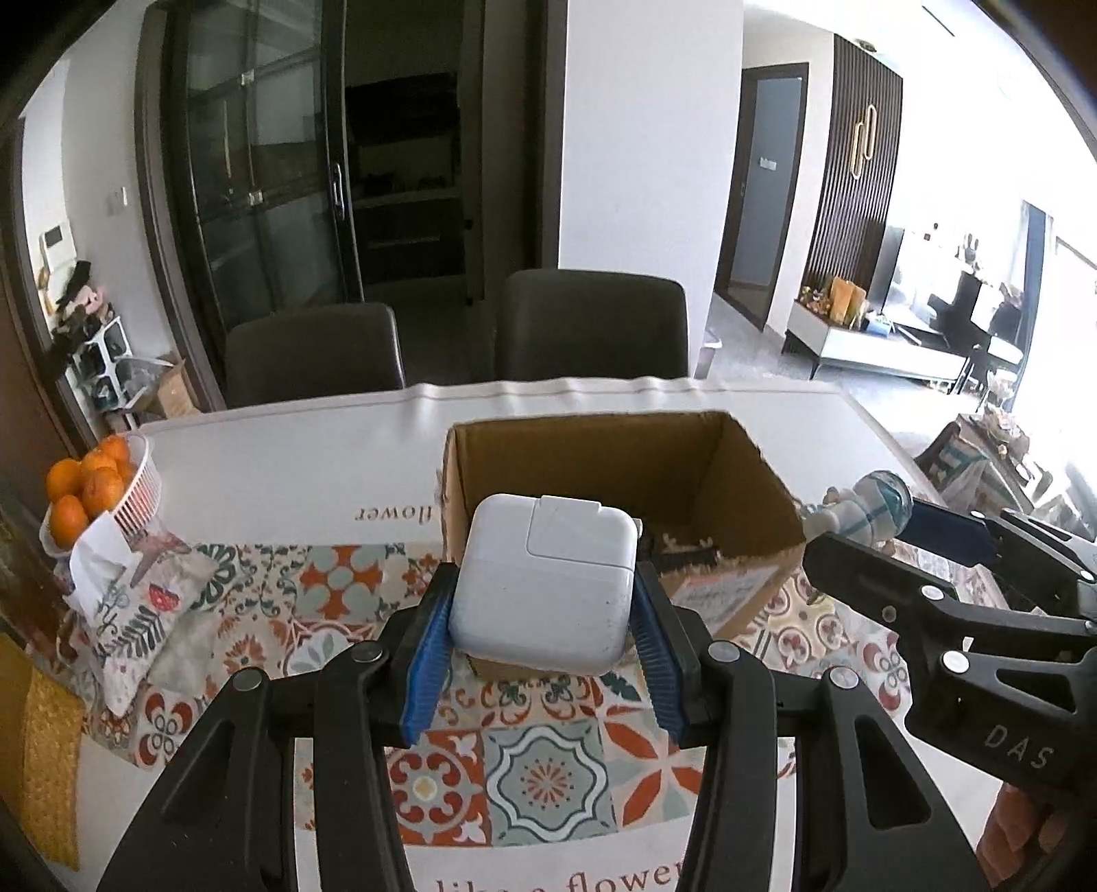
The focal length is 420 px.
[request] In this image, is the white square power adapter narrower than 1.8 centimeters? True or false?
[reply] False.
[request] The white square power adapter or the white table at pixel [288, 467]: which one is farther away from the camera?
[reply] The white table.
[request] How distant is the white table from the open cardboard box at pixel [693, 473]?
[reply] ~49.9 centimeters.
